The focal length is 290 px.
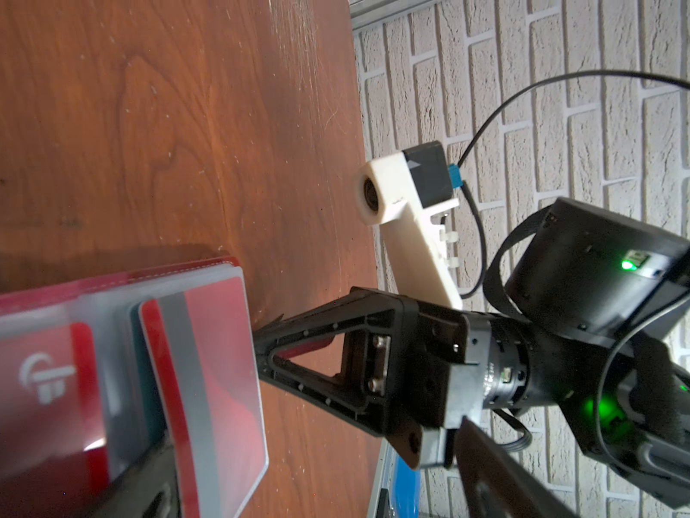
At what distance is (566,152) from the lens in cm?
53.0

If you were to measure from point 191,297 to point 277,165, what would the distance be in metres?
0.137

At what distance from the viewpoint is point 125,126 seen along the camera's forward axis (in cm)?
10.0

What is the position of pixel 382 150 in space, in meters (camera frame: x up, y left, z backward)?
(0.205, -0.073, -0.610)

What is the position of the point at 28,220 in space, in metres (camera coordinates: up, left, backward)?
(0.010, 0.083, -0.070)

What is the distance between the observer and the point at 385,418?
0.474 ft

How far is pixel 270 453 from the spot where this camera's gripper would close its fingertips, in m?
0.100

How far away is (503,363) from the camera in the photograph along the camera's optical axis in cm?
17.0

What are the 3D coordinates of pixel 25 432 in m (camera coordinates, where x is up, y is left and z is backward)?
(-0.034, 0.068, -0.055)

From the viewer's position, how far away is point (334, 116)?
378 mm

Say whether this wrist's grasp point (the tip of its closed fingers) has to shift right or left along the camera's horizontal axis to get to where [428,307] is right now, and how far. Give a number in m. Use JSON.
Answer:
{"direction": "right", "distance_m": 0.052}

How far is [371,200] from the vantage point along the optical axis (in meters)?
0.170

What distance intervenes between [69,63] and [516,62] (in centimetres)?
64.3

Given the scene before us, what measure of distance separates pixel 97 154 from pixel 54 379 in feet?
0.215

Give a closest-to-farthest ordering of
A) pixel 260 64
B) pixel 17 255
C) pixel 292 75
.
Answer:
pixel 17 255
pixel 260 64
pixel 292 75

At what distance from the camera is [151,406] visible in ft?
0.263

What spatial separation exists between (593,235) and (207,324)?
0.185 meters

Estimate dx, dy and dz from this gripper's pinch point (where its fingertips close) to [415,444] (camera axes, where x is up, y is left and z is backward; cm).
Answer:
(-2.4, -4.0, -3.9)

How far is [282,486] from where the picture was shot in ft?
0.575

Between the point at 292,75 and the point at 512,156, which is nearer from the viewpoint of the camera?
the point at 292,75

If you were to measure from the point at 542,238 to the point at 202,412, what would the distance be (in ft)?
0.629

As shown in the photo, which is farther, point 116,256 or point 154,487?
point 116,256

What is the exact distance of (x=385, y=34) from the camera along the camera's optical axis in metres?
0.585

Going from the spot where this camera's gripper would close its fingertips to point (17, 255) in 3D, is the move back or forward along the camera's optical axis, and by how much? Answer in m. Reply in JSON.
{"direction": "back", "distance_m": 0.025}

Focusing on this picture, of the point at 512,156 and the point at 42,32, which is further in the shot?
the point at 512,156

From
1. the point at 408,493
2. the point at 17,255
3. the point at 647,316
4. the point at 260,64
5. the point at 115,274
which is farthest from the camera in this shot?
the point at 408,493

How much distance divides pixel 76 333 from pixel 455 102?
0.636 metres
